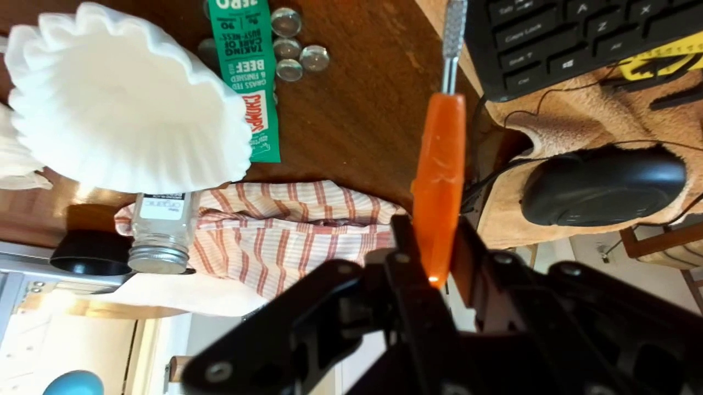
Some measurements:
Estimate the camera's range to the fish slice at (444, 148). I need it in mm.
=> 149
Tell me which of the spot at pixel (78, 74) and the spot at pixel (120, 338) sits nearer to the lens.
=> spot at pixel (78, 74)
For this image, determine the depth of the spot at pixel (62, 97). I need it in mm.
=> 245
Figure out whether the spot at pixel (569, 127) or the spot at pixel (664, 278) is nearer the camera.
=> spot at pixel (569, 127)
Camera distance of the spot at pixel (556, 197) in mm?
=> 376
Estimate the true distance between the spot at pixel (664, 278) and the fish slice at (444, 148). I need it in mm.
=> 3296
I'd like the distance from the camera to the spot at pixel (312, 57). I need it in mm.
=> 263
